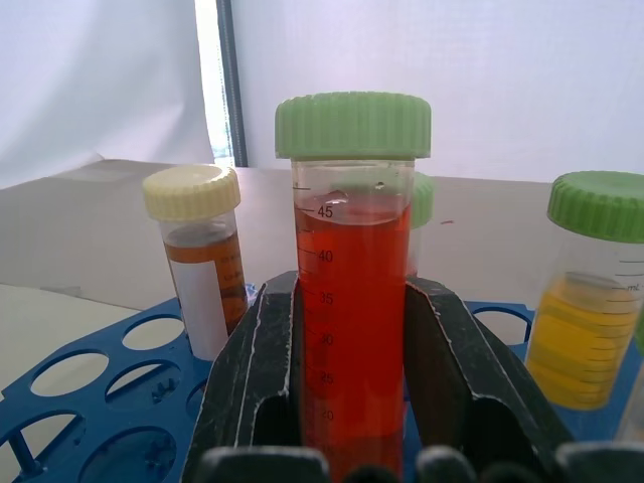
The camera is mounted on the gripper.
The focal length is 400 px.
The additional distance from the camera to the blue rack at 92,401, beyond the red tube at 351,302, is 5.7 cm.
When the surface at 325,30 and the surface at 372,126 are compared by camera distance, the farther is the surface at 325,30.
Of the surface at 399,278 and the surface at 370,51, the shallower in depth is the surface at 399,278.
A string stretched from the surface at 370,51 to the blue rack at 92,401 would measure 78.5 cm.
When the surface at 591,313 and the surface at 349,332 are compared by camera distance, the farther is the surface at 591,313.
The distance between the lens and the surface at 290,41 is 82.7 cm.
The 3D distance between the surface at 399,278 and the red tube at 351,302 comes to 1.2 cm.
